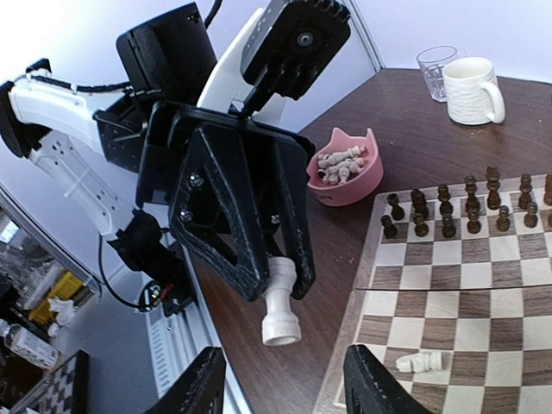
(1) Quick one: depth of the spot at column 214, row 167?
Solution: I'd say 12.0 cm.
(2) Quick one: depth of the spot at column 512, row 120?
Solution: I'd say 35.5 cm.
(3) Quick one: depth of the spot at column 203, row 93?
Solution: I'd say 15.2 cm.
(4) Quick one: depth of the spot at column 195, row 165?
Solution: I'd say 13.1 cm.
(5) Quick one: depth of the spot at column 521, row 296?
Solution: I'd say 18.5 cm.
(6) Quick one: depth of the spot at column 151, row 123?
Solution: I'd say 13.7 cm.
